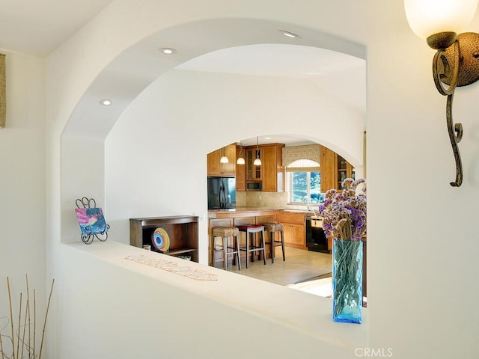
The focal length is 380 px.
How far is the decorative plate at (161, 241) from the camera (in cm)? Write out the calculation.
Endpoints: (160, 227), (160, 251)
True span ≈ 28.4 cm
Span in pixels = 251 − 227 = 24 px
Distance = focal length × true span ÷ span in pixels = 380 × 28.4 ÷ 24 = 449.7 cm
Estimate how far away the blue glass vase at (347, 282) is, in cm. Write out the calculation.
Endpoints: (347, 240), (347, 323)
True span ≈ 30.8 cm
Span in pixels = 323 − 240 = 83 px
Distance = focal length × true span ÷ span in pixels = 380 × 30.8 ÷ 83 = 141.0 cm
